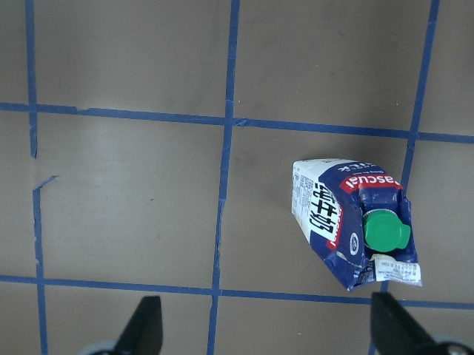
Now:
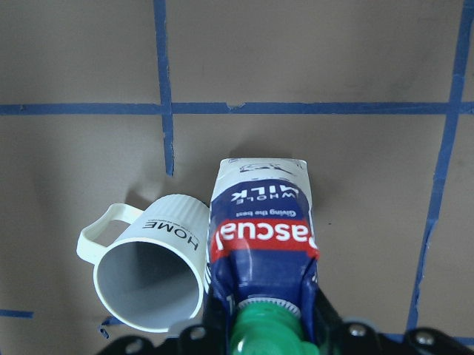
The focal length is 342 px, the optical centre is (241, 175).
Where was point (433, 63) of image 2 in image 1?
[213, 91]
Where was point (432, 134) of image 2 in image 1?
[216, 138]
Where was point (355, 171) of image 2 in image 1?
[168, 161]
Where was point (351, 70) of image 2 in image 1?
[160, 91]
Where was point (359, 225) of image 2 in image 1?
[173, 201]
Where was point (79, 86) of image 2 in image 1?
out of view
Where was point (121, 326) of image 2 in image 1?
out of view
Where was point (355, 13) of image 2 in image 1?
[161, 55]
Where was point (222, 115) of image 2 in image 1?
[73, 115]
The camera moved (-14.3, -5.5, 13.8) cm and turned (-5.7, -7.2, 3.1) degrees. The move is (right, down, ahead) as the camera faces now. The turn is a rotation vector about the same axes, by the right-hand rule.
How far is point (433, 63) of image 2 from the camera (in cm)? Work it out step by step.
Match in image 1: (213, 91)
Lens distortion: small
With the camera's turn undone = (213, 91) rotated by (5.7, 7.2, -3.1) degrees = (250, 55)
Parallax in x = 250 - 433 = -183 px
Pixels from centre = 250 - 241 = 9 px
Depth = (focal length × move right - pixels from centre × move ahead) / parallax = (342 × (-14.3) - 9 × 13.8) / (-183) = (-4890.6 - 124.2) / (-183) = -5014.8 / (-183) = 27.4 cm
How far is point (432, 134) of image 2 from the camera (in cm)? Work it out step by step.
Match in image 1: (216, 138)
Lens distortion: small
With the camera's turn undone = (216, 138) rotated by (5.7, 7.2, -3.1) degrees = (256, 103)
Parallax in x = 256 - 432 = -176 px
Pixels from centre = 256 - 241 = 15 px
Depth = (focal length × move right - pixels from centre × move ahead) / parallax = (342 × (-14.3) - 15 × 13.8) / (-176) = (-4890.6 - 207) / (-176) = -5097.6 / (-176) = 29.0 cm
